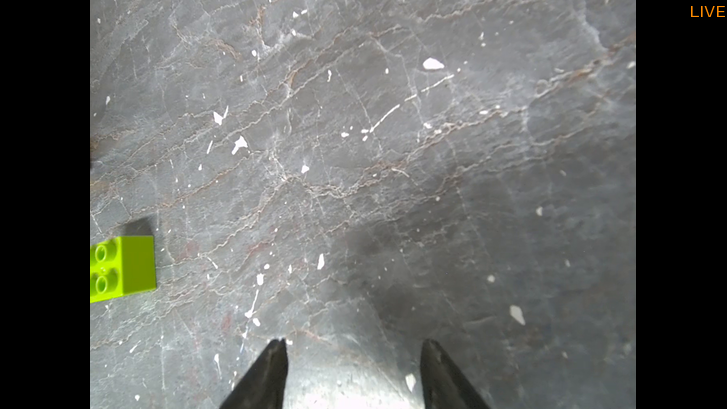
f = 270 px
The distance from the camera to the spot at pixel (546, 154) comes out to 10.9 centimetres.
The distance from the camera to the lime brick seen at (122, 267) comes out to 14.9 centimetres.
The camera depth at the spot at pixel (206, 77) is 16.8 centimetres.
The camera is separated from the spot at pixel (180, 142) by 16.9 centimetres.
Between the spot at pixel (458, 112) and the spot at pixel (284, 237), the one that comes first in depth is the spot at pixel (458, 112).
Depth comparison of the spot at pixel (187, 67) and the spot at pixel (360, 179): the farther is the spot at pixel (187, 67).
